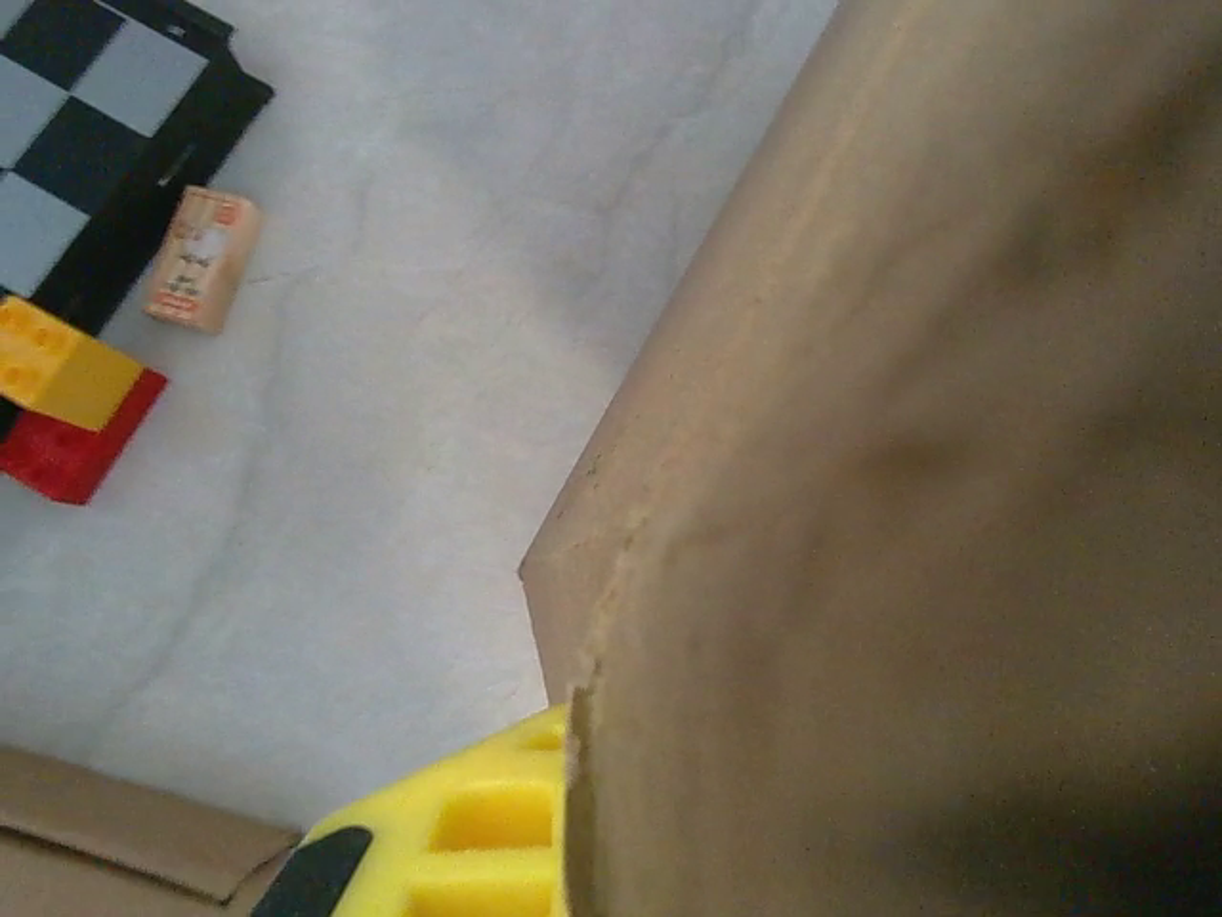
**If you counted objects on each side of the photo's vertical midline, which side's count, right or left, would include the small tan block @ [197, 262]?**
left

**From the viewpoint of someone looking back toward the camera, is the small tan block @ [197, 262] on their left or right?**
right

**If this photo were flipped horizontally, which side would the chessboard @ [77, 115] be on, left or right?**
right

